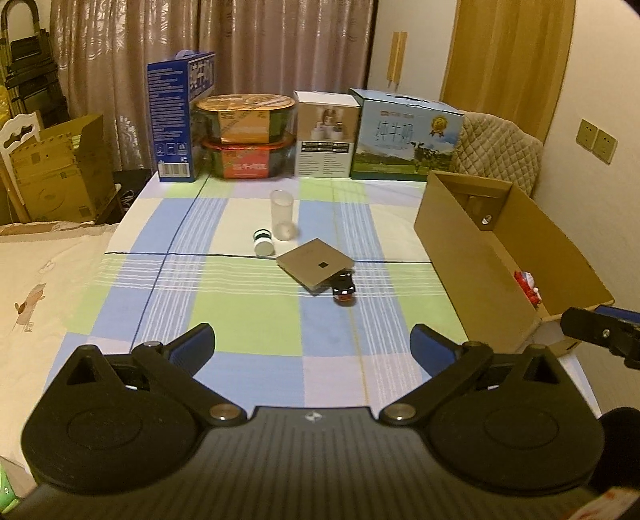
- What is the true 3D distance from the surface at column 265, row 123 to the surface at column 235, row 23 (centimetres)?
- Roughly 107.6 cm in a straight line.
- depth from camera for the surface at column 235, row 23
[centimetres]
- Maybe 111.1 cm.
- What's the 3D distance the surface at column 351, row 268 to the surface at column 163, row 283 (centimetres)?
- Close to 28.8 cm.
- Can you measure the surface at column 413, row 456 to the surface at column 215, row 98 (centimetres)?
- I get 69.0 cm.
- Which is more close to camera, the surface at column 413, row 456 or the surface at column 351, row 268?
- The surface at column 413, row 456 sits closer.
